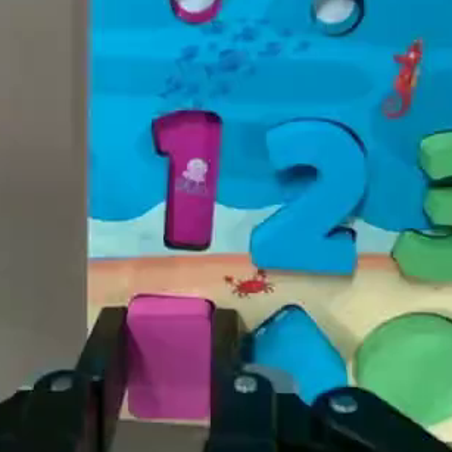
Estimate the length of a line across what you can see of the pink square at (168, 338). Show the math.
True span ≈ 3.2 cm
Edges: (166, 420), (170, 295)
Span in the image = √((170 − 166)² + (420 − 295)²) = 125 px
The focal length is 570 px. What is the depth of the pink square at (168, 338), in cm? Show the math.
Distance = focal length × true span / span in the image = 570 × 3.2 / 125 = 14.6 cm
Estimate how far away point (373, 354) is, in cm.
14.9
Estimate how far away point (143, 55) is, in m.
0.13
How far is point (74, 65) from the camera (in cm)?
14.3
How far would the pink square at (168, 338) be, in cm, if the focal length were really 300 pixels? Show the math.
Distance = focal length × true span / span in the image = 300 × 3.2 / 125 = 7.7 cm
